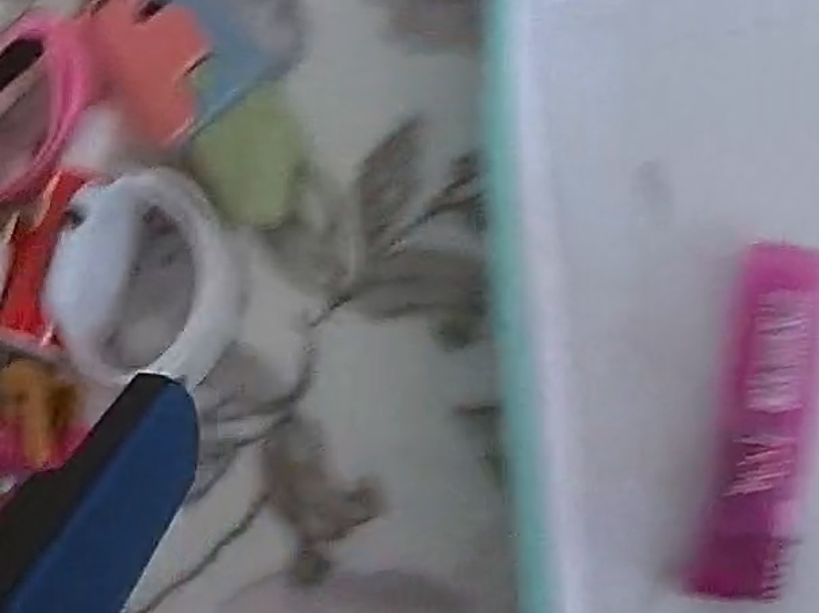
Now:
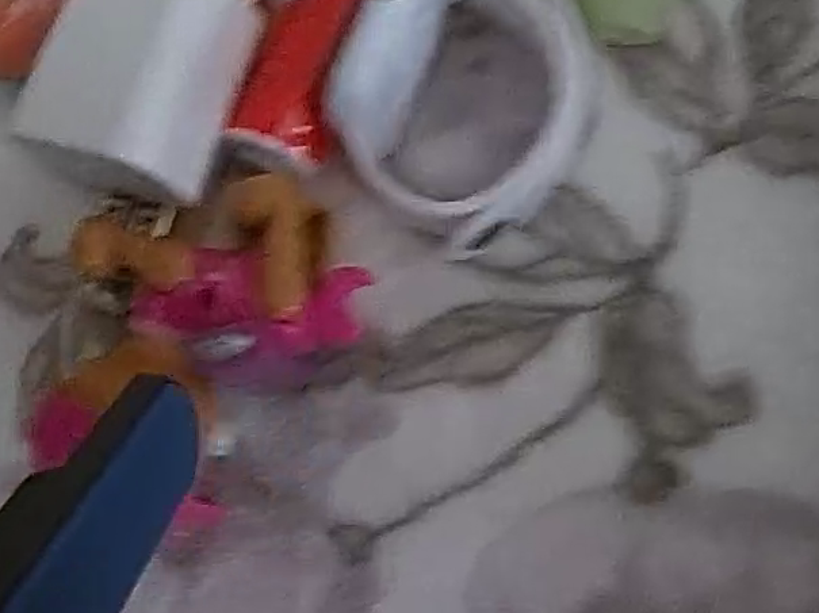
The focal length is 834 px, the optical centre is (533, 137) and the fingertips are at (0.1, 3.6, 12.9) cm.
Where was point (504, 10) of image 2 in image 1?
[172, 215]
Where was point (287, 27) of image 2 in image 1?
[25, 252]
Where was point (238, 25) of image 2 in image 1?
out of view
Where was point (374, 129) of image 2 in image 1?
[81, 324]
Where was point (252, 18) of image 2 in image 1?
[6, 245]
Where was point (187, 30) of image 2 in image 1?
out of view
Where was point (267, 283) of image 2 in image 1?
[24, 441]
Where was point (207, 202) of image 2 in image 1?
out of view
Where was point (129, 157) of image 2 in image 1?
out of view
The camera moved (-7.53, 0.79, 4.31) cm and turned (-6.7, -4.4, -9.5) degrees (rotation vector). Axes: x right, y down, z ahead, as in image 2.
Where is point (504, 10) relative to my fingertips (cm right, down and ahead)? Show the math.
Match in image 1: (172, 215)
Lens distortion: too large to triangulate
Depth by eye ≈ 17.5 cm
Right of the camera = (x - centre x) * depth / focal length = (504 - 533) * 17.5 / 834 = -0.6 cm
Down from the camera = (y - centre y) * depth / focal length = (10 - 137) * 17.5 / 834 = -2.7 cm
From the fingertips = (right, down, depth) - fingertips = (-0.6, -2.7, 17.5) - (0.1, 3.6, 12.9) = (-0.7, -6.3, 4.6) cm
Between the fingers? no
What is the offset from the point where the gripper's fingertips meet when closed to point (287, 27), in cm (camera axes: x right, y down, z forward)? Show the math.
Match in image 1: (25, 252)
Lens distortion: too large to triangulate
Depth by eye ≈ 16.7 cm
Right of the camera ≈ -5.1 cm
Down from the camera ≈ -2.3 cm
From the fingertips = (right, down, depth) - fingertips = (-5.1, -2.3, 16.7) - (0.1, 3.6, 12.9) = (-5.2, -5.9, 3.8) cm
Between the fingers? no
